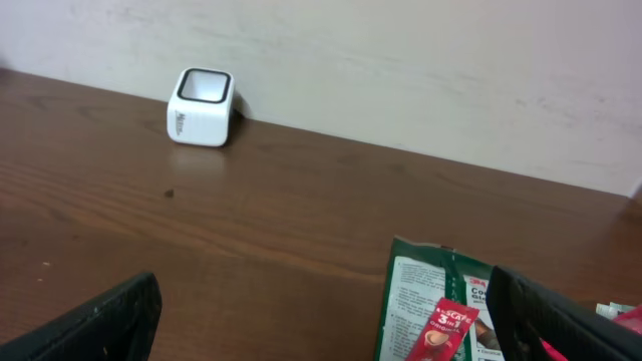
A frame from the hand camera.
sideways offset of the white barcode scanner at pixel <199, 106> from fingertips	0.175 m to the left
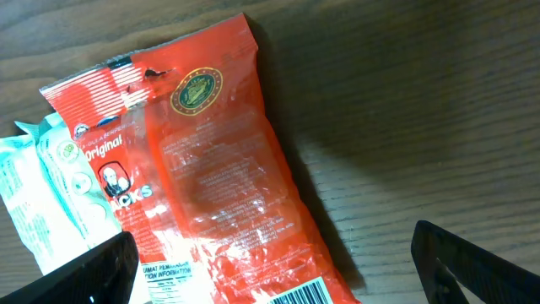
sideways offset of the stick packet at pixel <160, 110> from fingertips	0.052 m to the left
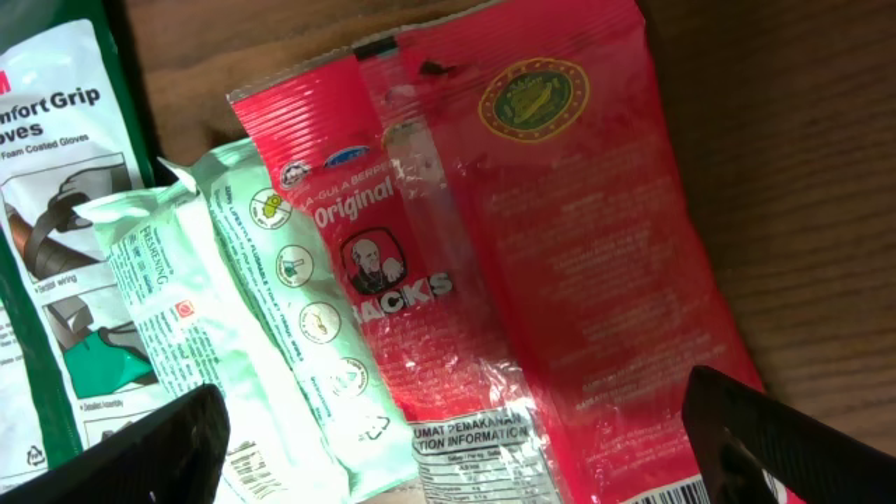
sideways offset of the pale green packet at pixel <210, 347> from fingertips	0.075 m to the left
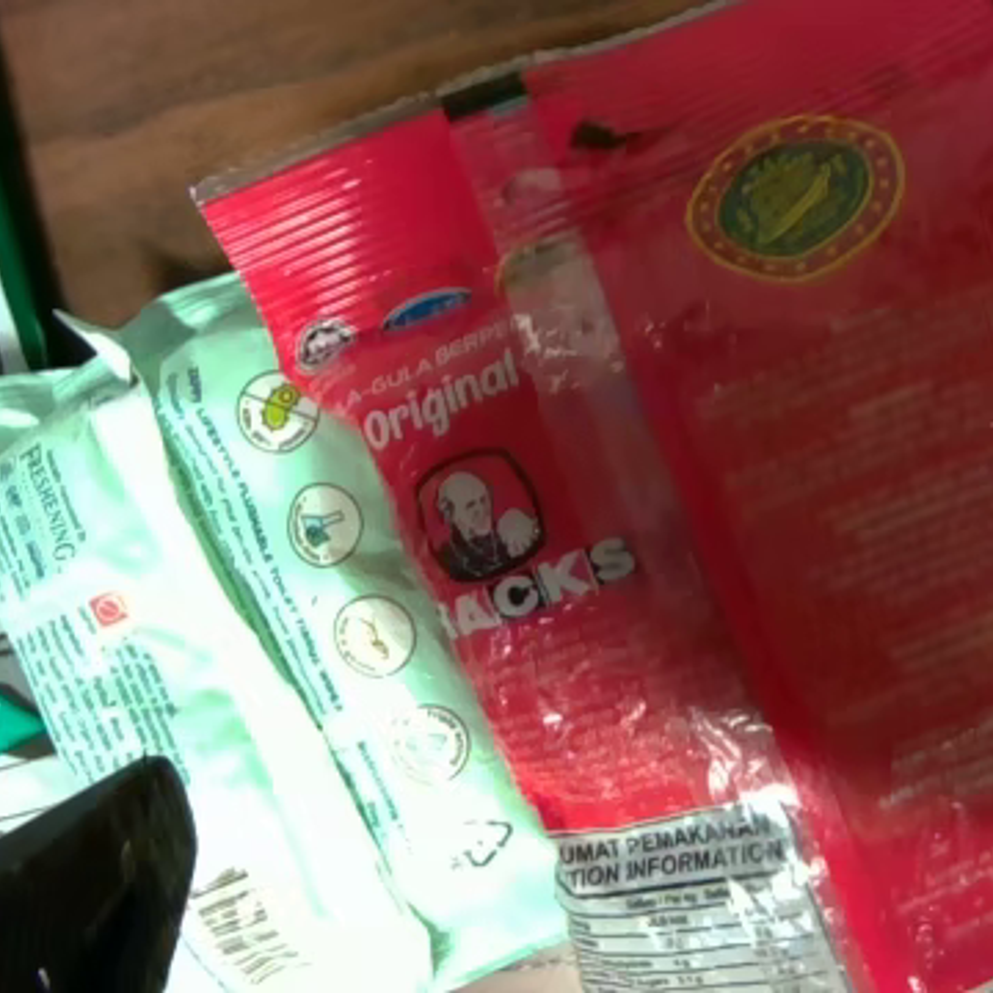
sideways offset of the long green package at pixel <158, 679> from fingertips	0.075 m to the left
